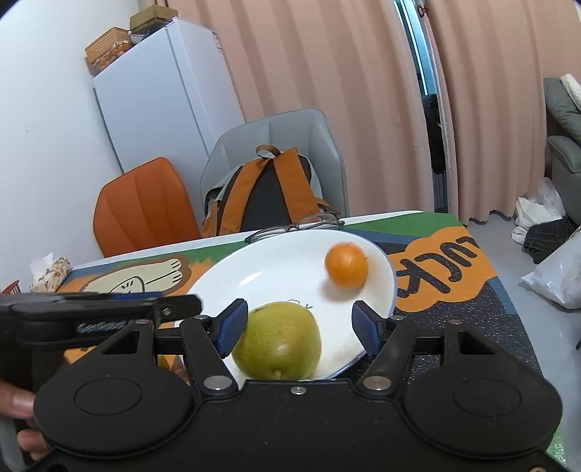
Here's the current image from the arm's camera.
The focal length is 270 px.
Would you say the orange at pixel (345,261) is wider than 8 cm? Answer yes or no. no
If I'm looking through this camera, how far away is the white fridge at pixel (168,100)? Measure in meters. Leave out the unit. 0.905
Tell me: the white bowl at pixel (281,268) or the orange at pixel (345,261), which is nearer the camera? orange
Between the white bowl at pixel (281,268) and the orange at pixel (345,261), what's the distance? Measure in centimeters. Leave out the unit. 9.1
